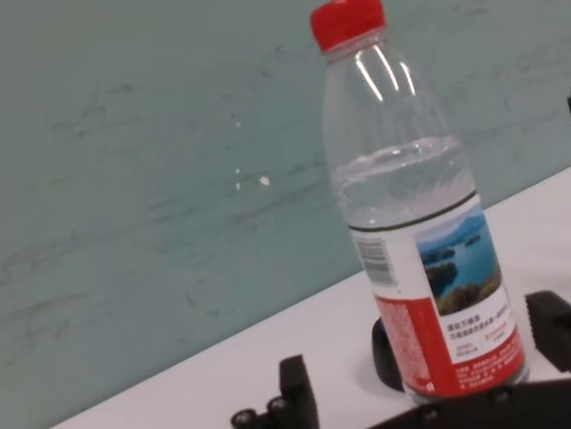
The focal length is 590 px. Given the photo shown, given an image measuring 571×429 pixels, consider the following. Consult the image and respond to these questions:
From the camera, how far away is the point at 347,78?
0.272 metres

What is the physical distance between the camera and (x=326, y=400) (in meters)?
0.392

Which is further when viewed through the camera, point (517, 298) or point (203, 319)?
point (203, 319)

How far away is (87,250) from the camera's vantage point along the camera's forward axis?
0.500m

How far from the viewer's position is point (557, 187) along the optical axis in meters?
0.661

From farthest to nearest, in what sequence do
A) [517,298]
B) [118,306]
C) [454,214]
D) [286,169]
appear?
[286,169]
[118,306]
[517,298]
[454,214]

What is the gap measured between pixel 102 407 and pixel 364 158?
35.3cm

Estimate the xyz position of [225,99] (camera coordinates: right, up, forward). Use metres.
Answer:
(-0.054, 0.104, 0.541)

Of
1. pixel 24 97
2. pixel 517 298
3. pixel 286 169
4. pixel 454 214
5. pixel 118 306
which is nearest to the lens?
pixel 454 214

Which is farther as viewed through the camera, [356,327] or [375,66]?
[356,327]

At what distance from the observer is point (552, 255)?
1.628ft

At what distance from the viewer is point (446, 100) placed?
638mm

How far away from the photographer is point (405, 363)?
0.963ft

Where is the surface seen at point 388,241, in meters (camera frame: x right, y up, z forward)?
(0.047, -0.012, 0.268)

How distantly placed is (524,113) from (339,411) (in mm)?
455

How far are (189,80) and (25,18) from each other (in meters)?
0.135

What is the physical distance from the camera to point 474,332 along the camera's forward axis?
0.271 m

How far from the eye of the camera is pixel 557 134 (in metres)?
0.704

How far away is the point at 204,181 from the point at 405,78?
298 mm

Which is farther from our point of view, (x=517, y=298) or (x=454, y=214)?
(x=517, y=298)

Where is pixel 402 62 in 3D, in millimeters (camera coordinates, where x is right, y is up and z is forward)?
(53, 69, 274)

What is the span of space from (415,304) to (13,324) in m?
0.352

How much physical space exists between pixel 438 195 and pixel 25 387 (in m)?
0.391
